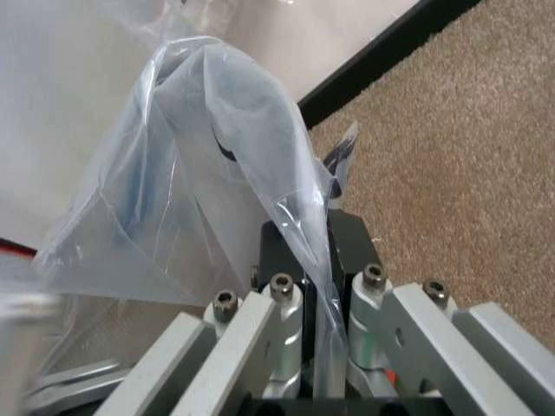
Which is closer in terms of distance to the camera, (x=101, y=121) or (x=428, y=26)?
(x=428, y=26)

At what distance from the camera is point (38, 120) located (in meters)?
0.458

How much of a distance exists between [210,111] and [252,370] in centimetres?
8.3

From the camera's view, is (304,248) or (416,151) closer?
(304,248)

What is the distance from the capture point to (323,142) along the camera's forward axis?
1.564 ft

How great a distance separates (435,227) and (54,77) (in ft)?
1.784

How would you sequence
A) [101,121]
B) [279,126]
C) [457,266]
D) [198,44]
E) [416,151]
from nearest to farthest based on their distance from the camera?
[279,126] < [198,44] < [457,266] < [416,151] < [101,121]

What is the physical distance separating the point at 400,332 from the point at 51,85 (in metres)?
0.528

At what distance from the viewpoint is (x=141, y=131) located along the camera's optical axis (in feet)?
0.478

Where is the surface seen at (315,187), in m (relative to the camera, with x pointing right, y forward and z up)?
(0.014, 0.096, 0.006)

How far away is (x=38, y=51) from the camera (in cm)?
38.3

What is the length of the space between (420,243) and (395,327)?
29.7cm

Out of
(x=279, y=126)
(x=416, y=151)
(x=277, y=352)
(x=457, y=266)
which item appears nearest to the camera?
(x=277, y=352)

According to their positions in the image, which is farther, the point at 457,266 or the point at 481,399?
the point at 457,266

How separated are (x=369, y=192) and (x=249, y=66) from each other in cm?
31.6

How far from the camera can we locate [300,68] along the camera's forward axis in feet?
1.395

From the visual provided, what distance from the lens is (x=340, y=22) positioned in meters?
0.380

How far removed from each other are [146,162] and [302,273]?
10.4 cm

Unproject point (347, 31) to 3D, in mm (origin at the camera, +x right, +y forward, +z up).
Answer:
(101, 389, 186)

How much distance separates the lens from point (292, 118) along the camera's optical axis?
0.103m

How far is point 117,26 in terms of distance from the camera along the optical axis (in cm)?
36.6

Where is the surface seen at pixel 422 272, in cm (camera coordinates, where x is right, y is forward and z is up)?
(17.2, 32.6, -5.4)

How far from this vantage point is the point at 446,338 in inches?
2.46
